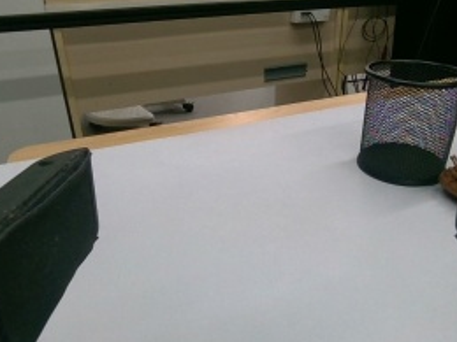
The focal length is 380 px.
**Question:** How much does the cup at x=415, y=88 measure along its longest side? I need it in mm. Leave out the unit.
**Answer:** 124

